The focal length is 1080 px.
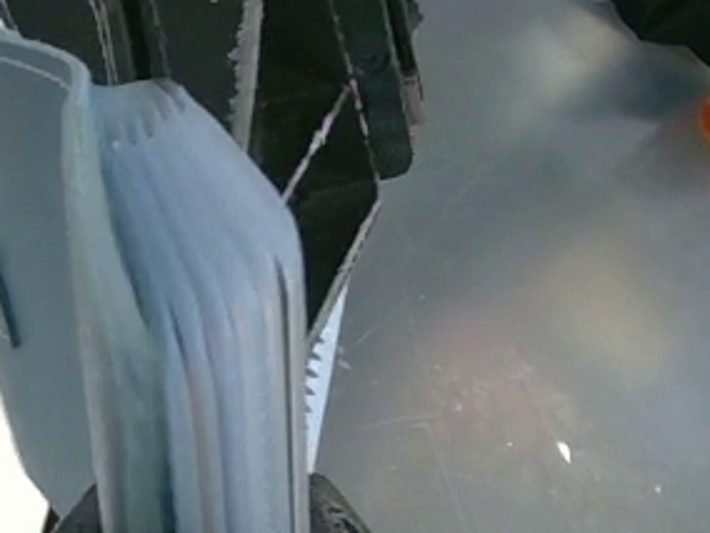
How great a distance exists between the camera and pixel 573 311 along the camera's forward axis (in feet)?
2.42

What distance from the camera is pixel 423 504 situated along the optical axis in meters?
0.60

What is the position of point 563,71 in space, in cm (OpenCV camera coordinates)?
(15.1, -14.3, 83.8)

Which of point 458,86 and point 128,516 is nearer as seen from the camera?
point 128,516

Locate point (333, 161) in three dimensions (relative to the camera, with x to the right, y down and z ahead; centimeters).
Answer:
(-0.4, -1.9, 20.0)

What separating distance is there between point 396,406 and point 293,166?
1.449 ft

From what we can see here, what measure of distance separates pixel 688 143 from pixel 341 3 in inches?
29.54

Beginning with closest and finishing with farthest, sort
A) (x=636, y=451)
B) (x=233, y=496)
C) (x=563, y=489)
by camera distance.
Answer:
(x=233, y=496)
(x=563, y=489)
(x=636, y=451)

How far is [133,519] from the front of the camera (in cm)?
9.3

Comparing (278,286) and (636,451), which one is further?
(636,451)

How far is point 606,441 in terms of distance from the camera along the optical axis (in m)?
0.71

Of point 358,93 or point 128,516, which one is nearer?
point 128,516

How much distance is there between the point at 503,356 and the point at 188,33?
54.8cm

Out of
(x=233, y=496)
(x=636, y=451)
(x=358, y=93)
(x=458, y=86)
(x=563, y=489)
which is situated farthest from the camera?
(x=458, y=86)

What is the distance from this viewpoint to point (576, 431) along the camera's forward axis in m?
0.70

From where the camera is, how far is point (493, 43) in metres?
0.81

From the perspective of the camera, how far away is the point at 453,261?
2.281 feet

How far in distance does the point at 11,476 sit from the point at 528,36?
1.718ft

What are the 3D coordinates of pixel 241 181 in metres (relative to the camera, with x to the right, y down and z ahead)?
(-0.011, -0.008, 0.102)

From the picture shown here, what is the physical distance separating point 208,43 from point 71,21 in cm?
2.1

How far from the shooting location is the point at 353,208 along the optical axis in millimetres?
204

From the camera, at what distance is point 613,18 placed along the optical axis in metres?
0.90

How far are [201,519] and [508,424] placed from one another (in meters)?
0.59
